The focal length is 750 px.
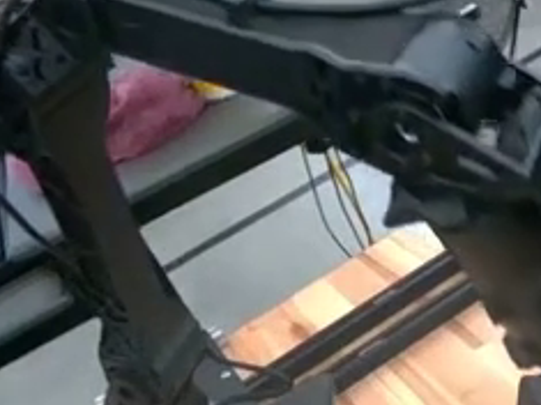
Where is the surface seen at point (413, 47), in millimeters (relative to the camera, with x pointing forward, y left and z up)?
(341, -66, 70)

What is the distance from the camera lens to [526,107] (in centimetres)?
34.8

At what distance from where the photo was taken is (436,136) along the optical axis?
0.322 metres

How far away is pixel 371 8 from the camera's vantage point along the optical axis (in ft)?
1.217

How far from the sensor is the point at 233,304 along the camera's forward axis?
251.1 centimetres

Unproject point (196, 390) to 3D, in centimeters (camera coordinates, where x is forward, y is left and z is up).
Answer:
(65.6, 6.3, -16.6)

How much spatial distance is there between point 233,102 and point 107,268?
53.8 centimetres

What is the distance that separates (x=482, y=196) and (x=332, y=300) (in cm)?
50.3

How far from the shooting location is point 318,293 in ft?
2.773

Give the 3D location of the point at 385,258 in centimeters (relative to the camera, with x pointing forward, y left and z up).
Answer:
(84.8, -13.4, -6.5)

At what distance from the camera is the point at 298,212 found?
2.882m

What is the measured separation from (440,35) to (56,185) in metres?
0.275

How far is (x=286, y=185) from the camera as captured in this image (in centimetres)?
310.2

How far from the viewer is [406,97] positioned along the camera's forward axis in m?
0.326

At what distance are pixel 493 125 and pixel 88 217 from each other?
0.289 metres

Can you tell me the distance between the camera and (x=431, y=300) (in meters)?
0.736

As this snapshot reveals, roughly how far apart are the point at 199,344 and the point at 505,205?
37.1cm
